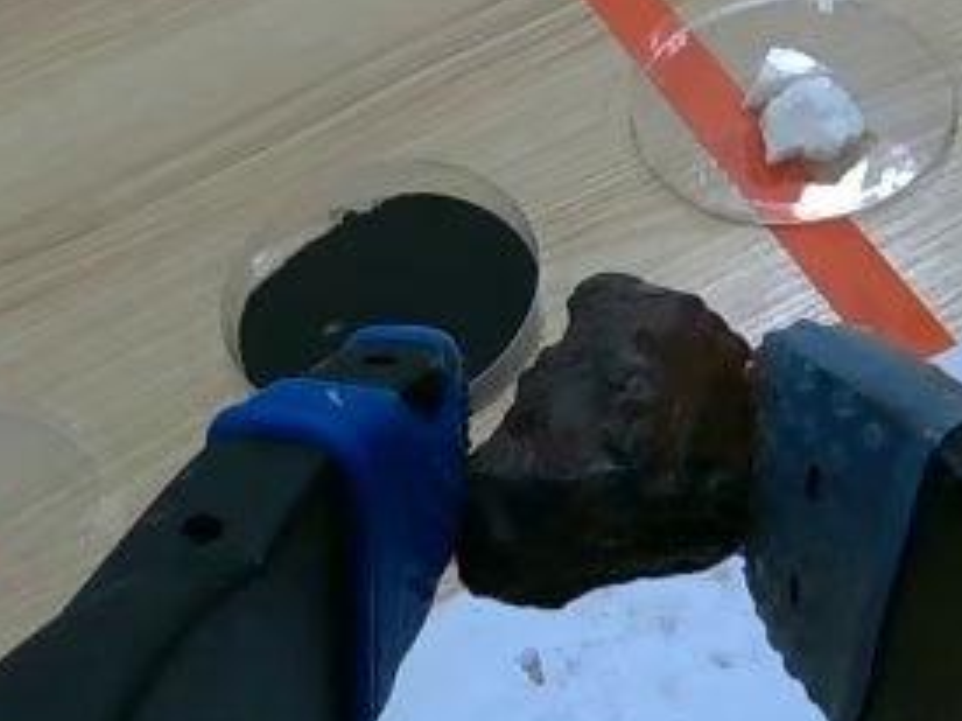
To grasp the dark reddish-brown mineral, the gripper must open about 2.8 cm.
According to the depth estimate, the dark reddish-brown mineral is 14.3 cm from the camera.
